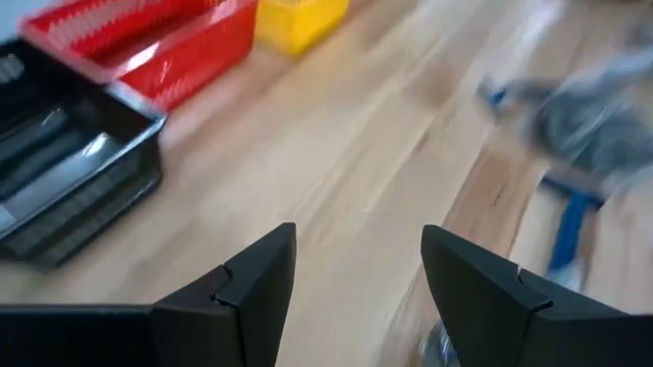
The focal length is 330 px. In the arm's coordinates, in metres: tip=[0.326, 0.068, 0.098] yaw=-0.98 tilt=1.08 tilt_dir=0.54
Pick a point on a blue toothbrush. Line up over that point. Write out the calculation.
Blue toothbrush: at (566, 226)
Going straight down, the gripper lands at: (332, 333)
Gap right in the image ≈ 0.147 m
Gap up in the image ≈ 0.061 m
Image right, in the arm's axes = (cos(yaw), sin(yaw)) = (cos(-0.98), sin(-0.98)) = (0.557, -0.830)
Image up, in the arm's axes = (-sin(yaw), cos(yaw)) = (0.830, 0.557)
Move = gap right × image right + gap up × image up = 0.147 × (0.557, -0.830) + 0.061 × (0.830, 0.557) = (0.133, -0.088) m
New position = tip + move = (0.326, 0.068) + (0.133, -0.088) = (0.459, -0.020) m
Distance to move = √(0.133² + (-0.088)²) = 0.159 m
Lined up before moving (within 0.02 m)? 0.159 ≥ 0.02, so no
